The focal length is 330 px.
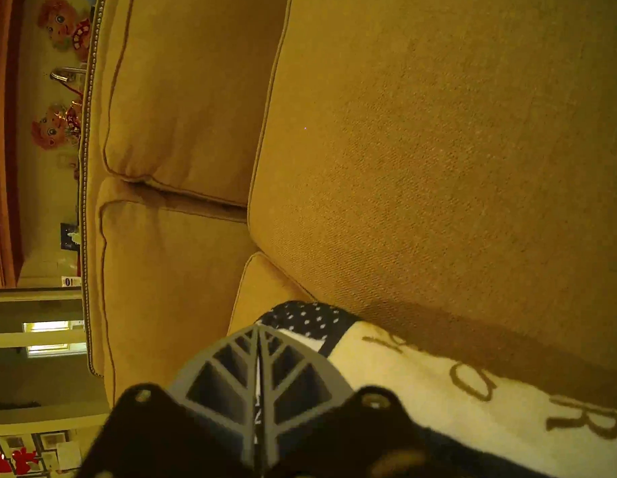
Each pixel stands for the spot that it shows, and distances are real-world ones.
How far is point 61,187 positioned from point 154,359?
173.8 centimetres

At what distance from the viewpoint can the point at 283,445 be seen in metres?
0.067

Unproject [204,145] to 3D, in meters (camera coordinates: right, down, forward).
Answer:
(-0.161, -0.150, 0.496)

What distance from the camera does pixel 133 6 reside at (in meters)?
0.413

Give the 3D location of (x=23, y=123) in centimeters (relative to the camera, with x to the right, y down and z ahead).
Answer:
(-158.5, -66.9, 148.7)

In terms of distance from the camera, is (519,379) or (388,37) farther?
(388,37)

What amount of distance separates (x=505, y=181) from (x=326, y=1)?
0.265 metres

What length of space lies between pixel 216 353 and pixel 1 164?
1976mm

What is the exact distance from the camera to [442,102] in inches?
9.20

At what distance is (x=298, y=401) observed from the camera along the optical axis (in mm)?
88

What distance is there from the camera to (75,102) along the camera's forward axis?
159.5 cm

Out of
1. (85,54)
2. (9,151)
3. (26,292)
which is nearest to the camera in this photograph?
(9,151)

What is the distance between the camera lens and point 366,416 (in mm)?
71

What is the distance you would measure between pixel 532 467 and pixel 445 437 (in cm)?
3.7

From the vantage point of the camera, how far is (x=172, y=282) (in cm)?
56.8

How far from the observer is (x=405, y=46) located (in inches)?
10.01

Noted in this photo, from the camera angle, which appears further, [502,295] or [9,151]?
[9,151]

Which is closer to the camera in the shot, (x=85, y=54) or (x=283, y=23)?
(x=283, y=23)

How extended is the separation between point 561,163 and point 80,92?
6.918 ft

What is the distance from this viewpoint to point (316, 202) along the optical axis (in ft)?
1.155

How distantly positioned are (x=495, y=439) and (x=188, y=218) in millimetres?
541

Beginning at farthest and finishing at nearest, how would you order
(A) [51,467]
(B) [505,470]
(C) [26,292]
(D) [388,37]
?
(A) [51,467] > (C) [26,292] > (D) [388,37] > (B) [505,470]

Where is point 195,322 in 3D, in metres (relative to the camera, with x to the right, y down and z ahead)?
(-0.212, 0.159, 0.596)
